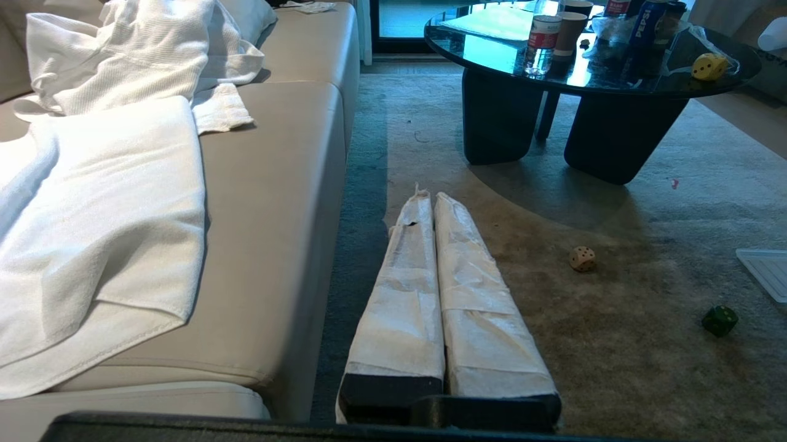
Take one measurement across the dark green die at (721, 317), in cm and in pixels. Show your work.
True span ≈ 6.7 cm
Edges: (710, 332), (729, 308)
Span in pixels = sqrt((729 - 710)^2 + (332 - 308)^2) = 31 px
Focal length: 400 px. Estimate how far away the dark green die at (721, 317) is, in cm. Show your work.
Depth = focal length * true span / span in pixels = 400 * 6.7 / 31 = 86.5 cm
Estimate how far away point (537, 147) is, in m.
1.57
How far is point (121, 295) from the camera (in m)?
0.43
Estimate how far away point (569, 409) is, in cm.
78.9
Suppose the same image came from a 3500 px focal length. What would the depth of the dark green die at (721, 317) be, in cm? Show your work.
Depth = focal length * true span / span in pixels = 3500 * 6.7 / 31 = 756.5 cm
